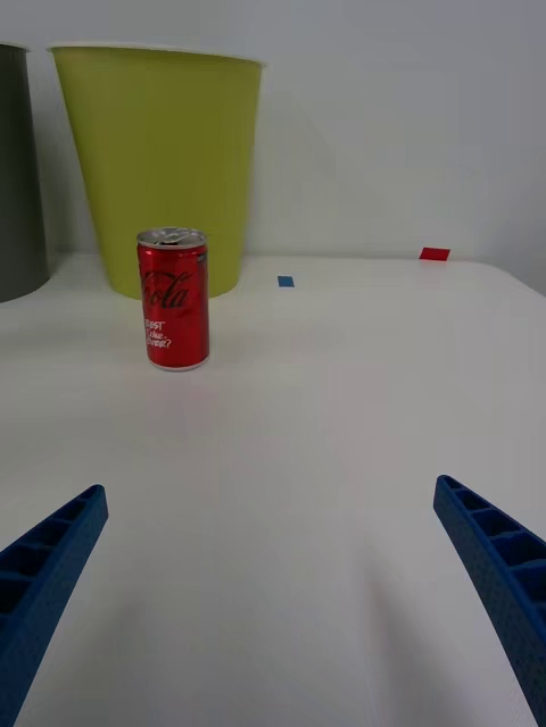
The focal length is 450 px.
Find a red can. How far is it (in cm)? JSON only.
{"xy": [174, 298], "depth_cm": 33.1}
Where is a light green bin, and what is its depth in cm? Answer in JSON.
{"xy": [159, 164], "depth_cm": 40.8}
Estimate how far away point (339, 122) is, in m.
0.57
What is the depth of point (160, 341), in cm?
34.9
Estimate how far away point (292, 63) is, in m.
0.53
